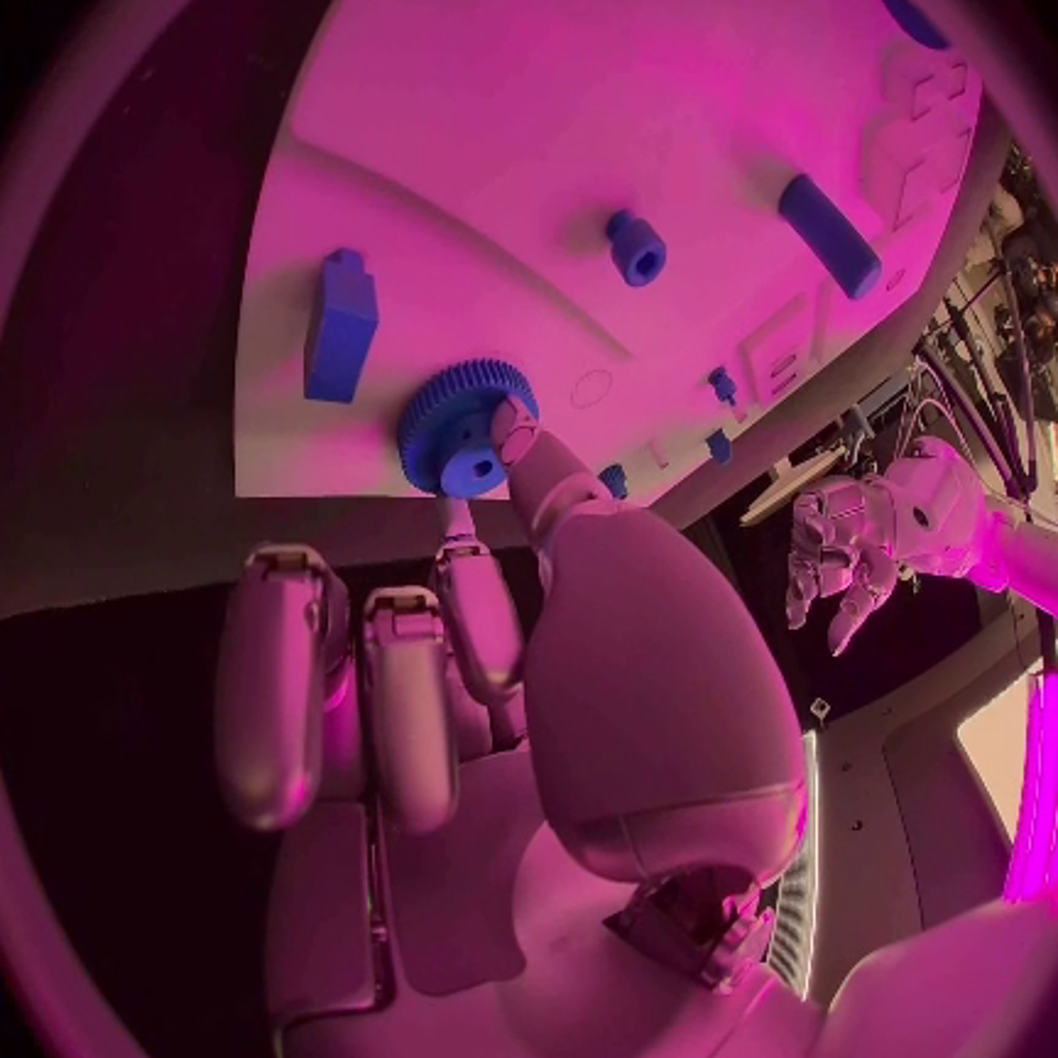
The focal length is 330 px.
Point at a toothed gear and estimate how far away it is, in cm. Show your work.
Location: (466, 432)
Edges: (428, 491), (497, 362)
Apparent size = sqrt((497 - 428)^2 + (491 - 362)^2) = 146 px
Physical size ≈ 5.0 cm
Distance from the camera = focal length * physical size / apparent size = 330 * 5.0 / 146 = 11.3 cm
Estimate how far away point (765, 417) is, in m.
0.302
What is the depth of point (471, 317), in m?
0.092
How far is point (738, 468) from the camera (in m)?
0.450
